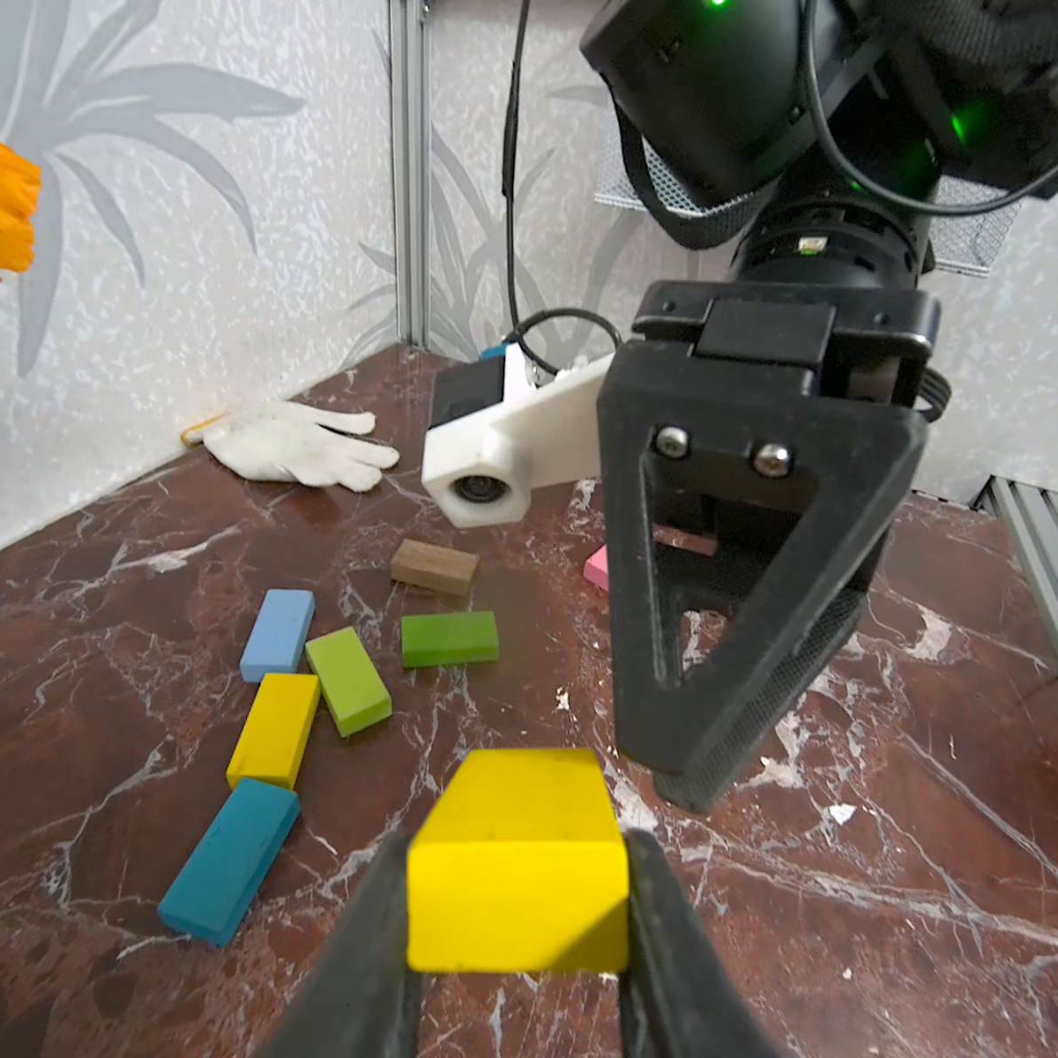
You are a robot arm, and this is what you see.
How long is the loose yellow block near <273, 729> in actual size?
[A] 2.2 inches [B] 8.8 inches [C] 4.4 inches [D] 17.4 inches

A

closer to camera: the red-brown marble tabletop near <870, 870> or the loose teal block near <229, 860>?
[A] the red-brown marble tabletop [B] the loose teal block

B

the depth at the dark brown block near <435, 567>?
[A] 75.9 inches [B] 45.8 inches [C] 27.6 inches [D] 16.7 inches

D

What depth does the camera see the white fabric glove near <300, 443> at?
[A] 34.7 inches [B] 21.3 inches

B

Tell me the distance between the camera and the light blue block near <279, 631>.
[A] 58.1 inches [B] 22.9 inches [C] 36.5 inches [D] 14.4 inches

D

